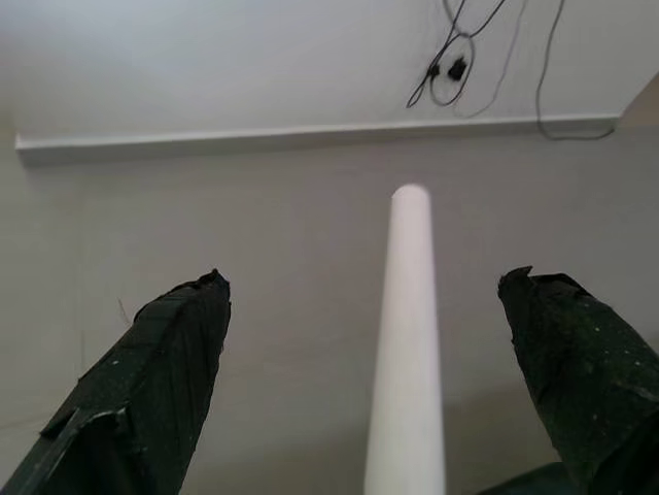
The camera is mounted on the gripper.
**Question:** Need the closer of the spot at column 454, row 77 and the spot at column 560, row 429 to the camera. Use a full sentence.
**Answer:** Looking at the spot at column 454, row 77 and the spot at column 560, row 429, what sits nearer the lens is the spot at column 560, row 429.

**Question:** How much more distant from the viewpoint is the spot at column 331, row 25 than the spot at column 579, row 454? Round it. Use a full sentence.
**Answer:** Along the optical axis, the spot at column 331, row 25 is offset behind the spot at column 579, row 454 by 91 cm.

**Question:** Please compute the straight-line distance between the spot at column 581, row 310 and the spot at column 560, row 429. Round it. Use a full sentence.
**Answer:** The real-world distance between the spot at column 581, row 310 and the spot at column 560, row 429 is approximately 2 cm.

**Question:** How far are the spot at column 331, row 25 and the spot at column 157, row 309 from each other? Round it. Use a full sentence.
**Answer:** The spot at column 331, row 25 and the spot at column 157, row 309 are 105 cm apart.

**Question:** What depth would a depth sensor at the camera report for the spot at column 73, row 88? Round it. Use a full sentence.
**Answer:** The spot at column 73, row 88 lies at roughly 93 cm from the camera.

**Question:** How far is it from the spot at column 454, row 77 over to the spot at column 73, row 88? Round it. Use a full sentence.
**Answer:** Going straight from the spot at column 454, row 77 to the spot at column 73, row 88 covers 101 cm.

